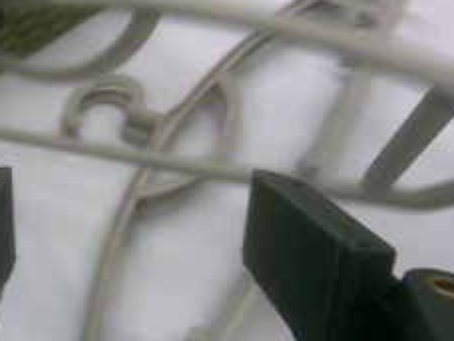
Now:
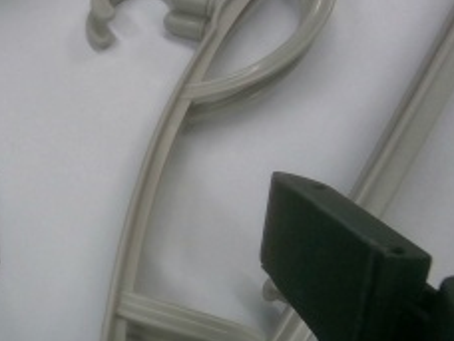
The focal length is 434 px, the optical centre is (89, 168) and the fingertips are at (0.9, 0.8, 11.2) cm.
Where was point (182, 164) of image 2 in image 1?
[131, 245]
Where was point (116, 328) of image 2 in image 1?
out of view
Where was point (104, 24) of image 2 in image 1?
[73, 130]
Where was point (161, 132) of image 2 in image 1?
[115, 222]
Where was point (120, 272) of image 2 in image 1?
[84, 330]
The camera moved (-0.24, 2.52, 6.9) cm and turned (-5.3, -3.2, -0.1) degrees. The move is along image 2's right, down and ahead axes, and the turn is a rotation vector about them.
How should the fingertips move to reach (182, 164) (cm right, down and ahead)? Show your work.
In image 1: (131, 245)
Lens distortion: small
Without the rotation = (131, 245) rotated by (5.3, 3.2, 0.1) degrees = (155, 205)
Parallax in y = 205 - 164 = 41 px
Pixels from centre = 205 - 168 = 37 px
Depth = (focal length * move down - pixels from centre * move ahead) / parallax = (434 * 2.52 - 37 * 6.9) / 41 = (1093.68 - 255.3) / 41 = 838.38 / 41 = 20.4 cm
Right of the camera = (x - centre x) * depth / focal length = (182 - 89) * 20.4 / 434 = 4.4 cm
Down from the camera = (y - centre y) * depth / focal length = (164 - 168) * 20.4 / 434 = -0.2 cm
Offset = (right, down, depth) - fingertips = (4.4, -0.2, 20.4) - (0.9, 0.8, 11.2) = (3.5, -1.0, 9.2) cm
Between the fingers? no
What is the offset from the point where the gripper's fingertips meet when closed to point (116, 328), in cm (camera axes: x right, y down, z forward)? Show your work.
In image 1: out of view, so can't triangulate
Depth by eye ~ 15.7 cm
Right of the camera = (x - centre x) * depth / focal length = (116 - 89) * 15.7 / 434 = 1.0 cm
Down from the camera = (y - centre y) * depth / focal length = (328 - 168) * 15.7 / 434 = 5.8 cm
Offset = (right, down, depth) - fingertips = (1.0, 5.8, 15.7) - (0.9, 0.8, 11.2) = (0.1, 5.0, 4.5) cm
Between the fingers? no
